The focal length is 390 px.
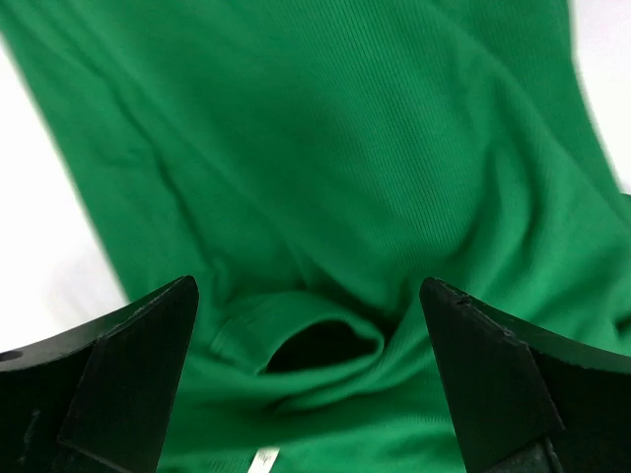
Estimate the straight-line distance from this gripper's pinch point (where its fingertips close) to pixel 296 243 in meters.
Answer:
0.028

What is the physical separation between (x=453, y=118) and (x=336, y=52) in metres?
0.049

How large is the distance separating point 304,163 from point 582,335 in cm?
14.0

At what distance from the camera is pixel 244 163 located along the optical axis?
0.163 meters

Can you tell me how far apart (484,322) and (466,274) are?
63mm

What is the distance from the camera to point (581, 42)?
0.500ft

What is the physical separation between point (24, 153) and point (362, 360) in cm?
18.1

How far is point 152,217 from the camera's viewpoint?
0.573ft

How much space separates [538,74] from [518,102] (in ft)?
0.051

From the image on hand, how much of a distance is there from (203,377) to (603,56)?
214mm

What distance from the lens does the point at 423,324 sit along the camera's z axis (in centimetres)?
16.3

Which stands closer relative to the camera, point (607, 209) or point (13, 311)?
point (607, 209)

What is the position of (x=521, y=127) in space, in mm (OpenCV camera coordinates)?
(75, -41, 140)

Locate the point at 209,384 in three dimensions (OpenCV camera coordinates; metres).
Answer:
(-0.048, 0.065, 0.172)

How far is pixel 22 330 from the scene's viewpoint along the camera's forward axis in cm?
20.1

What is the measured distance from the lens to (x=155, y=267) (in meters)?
0.181

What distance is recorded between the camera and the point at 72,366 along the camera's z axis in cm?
7.5

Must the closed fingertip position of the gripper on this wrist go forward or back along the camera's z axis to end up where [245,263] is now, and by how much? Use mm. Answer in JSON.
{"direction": "forward", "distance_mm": 28}

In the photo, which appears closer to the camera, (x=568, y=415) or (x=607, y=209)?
(x=568, y=415)

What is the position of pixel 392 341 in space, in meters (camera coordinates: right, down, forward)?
(0.033, 0.045, 0.169)

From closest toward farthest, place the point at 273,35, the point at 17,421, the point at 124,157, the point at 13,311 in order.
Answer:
the point at 17,421, the point at 273,35, the point at 124,157, the point at 13,311

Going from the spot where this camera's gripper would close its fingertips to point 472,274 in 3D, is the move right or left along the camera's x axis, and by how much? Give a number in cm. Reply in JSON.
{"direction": "right", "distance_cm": 6.6}

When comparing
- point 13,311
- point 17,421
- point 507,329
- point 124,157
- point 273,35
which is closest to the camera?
point 17,421

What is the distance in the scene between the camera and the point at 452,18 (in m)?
0.132

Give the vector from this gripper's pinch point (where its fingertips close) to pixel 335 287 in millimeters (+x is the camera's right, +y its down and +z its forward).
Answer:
(10, 2, 24)

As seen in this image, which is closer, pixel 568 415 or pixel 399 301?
pixel 568 415

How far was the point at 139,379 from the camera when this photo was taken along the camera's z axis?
0.103 m
